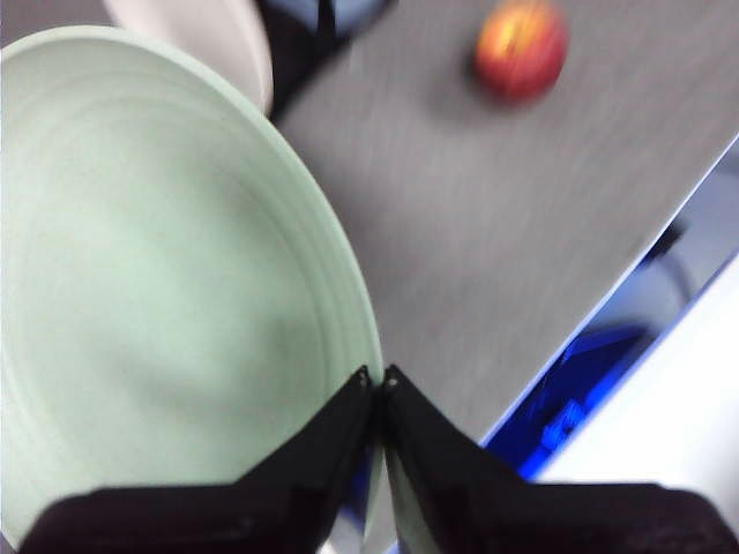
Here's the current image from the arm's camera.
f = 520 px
Distance between the green plate at (x=151, y=289) and pixel (x=341, y=381) please
In centimetres, please. No need to be exact.
Answer:
8 cm.
Distance between pixel (x=52, y=453) and pixel (x=605, y=24) please
In centimetres, please. No need to be exact.
Answer:
51 cm.
Distance between pixel (x=559, y=478) and pixel (x=498, y=244) please
In centimetres, please. No need to be exact.
Answer:
18 cm.
Distance between pixel (x=482, y=308) and pixel (x=622, y=469) please
In centimetres, please. No need to be exact.
Answer:
15 cm.
How far off is the green plate at (x=151, y=289) from whoever took this picture? In centimetres, please. No need to be exact.
Answer:
18 cm.
So which is further, pixel (x=622, y=469) or pixel (x=52, y=453)?
Answer:
Pixel (x=622, y=469).
